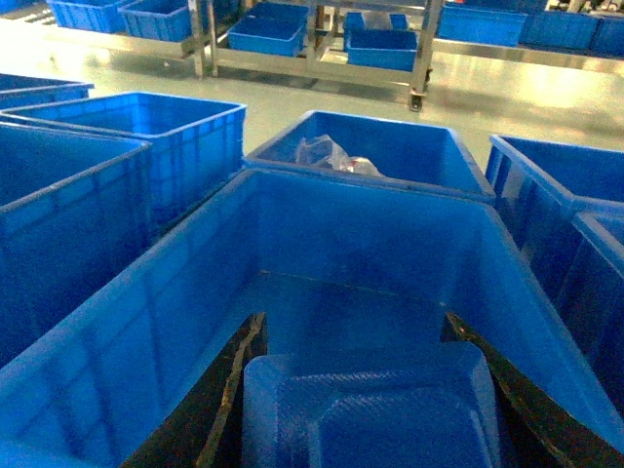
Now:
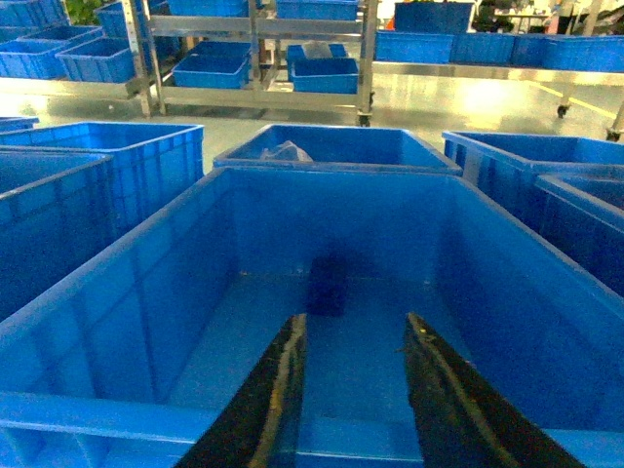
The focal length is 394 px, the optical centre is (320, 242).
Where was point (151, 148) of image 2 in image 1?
[191, 132]
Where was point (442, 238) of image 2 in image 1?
[463, 265]
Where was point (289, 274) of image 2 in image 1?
[307, 278]
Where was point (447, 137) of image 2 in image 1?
[494, 143]
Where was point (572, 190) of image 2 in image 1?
[606, 237]
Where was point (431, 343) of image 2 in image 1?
on the gripper
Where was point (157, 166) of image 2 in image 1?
[196, 149]
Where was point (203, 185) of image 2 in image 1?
[228, 192]
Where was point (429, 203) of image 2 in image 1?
[455, 228]
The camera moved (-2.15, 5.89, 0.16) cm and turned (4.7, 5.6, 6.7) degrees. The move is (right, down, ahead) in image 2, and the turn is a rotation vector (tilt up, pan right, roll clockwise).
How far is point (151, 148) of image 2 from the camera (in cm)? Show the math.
Match in image 1: (191, 132)
Lens distortion: small
With the camera's turn undone = (191, 132) rotated by (-4.7, -5.6, -6.7) degrees = (139, 181)
Disparity in y = 181 - 148 = 33 px
Pixels from centre = 181 - 242 = -61 px
Depth = (focal length * move down - pixels from centre * move ahead) / disparity = (394 * 5.89 - (-61) * 0.16) / 33 = (2320.66 - (-9.76)) / 33 = 2330.42 / 33 = 70.6 cm
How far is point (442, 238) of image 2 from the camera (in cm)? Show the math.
Match in image 1: (463, 265)
Lens distortion: small
With the camera's turn undone = (463, 265) rotated by (-4.7, -5.6, -6.7) degrees = (425, 282)
Disparity in y = 282 - 238 = 44 px
Pixels from centre = 282 - 242 = 40 px
Depth = (focal length * move down - pixels from centre * move ahead) / disparity = (394 * 5.89 - 40 * 0.16) / 44 = (2320.66 - 6.4) / 44 = 2314.26 / 44 = 52.6 cm
